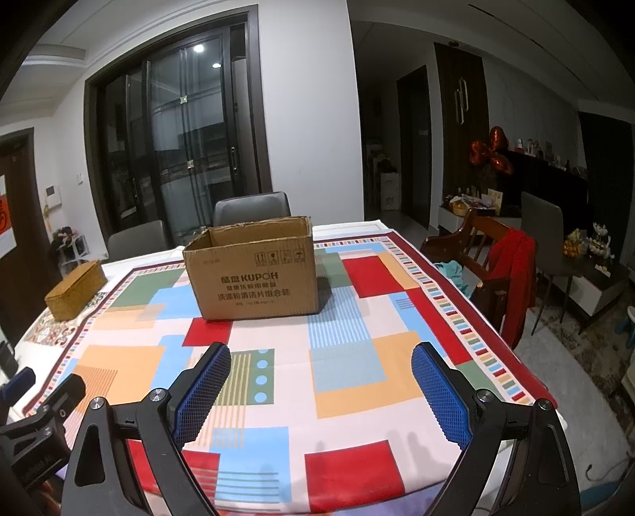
range offset the surface at (391, 83) behind the surface at (359, 157) = 134.6 centimeters
depth reading for the surface at (257, 339) = 40.3 centimeters
the surface at (135, 356) camera range = 35.7 centimeters
the surface at (131, 329) depth value = 42.7 centimeters
camera range to the surface at (196, 246) = 44.0 centimeters
